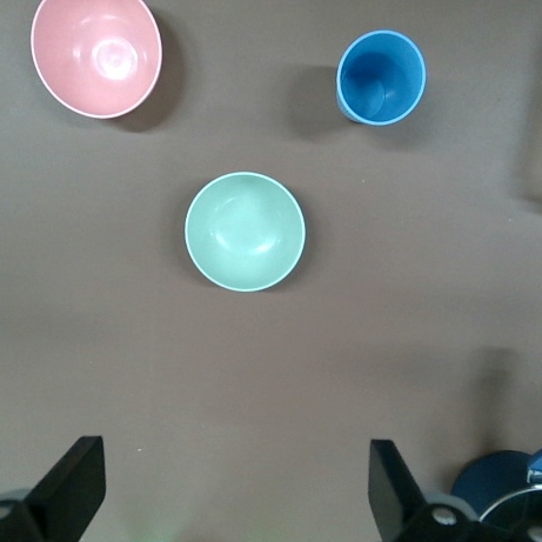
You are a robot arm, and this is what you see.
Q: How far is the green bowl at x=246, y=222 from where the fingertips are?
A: The fingertips are 16.2 inches from the green bowl.
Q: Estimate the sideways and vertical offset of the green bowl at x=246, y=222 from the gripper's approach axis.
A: It's 0.6 inches to the left and 3.5 inches up.
